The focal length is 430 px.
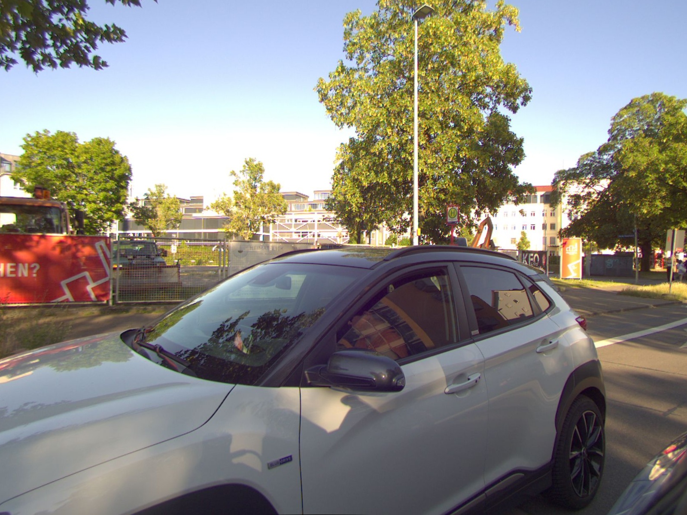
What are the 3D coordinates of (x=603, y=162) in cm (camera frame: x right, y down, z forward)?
(2225, -789, 3803)

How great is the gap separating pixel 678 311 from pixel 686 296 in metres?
6.54

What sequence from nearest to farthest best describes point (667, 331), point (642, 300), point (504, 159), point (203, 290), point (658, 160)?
point (203, 290), point (667, 331), point (504, 159), point (642, 300), point (658, 160)

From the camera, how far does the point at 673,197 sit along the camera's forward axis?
22.6 meters

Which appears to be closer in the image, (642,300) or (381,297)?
(381,297)

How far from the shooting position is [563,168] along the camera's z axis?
133ft

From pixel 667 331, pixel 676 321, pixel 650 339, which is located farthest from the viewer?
pixel 676 321

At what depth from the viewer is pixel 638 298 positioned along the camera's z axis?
1729 centimetres

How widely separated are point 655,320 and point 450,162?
962 centimetres

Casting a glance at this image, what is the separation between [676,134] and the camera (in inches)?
858

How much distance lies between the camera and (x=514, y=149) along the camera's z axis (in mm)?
15691

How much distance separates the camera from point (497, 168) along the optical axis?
1723 cm

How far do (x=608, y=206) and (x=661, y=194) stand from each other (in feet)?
56.0

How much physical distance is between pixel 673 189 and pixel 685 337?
20264 mm

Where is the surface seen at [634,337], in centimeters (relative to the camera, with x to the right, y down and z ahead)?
(580, 155, 892)

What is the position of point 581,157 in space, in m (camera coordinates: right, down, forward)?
(21.78, -8.85, 40.57)

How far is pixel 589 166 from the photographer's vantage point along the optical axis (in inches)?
1580

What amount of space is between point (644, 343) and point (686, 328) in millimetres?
2962

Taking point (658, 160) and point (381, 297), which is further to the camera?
point (658, 160)

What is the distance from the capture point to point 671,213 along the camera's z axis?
929 inches

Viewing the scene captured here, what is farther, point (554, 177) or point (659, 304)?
point (554, 177)

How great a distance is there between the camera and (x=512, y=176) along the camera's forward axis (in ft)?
55.4

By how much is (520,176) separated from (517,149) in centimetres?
172
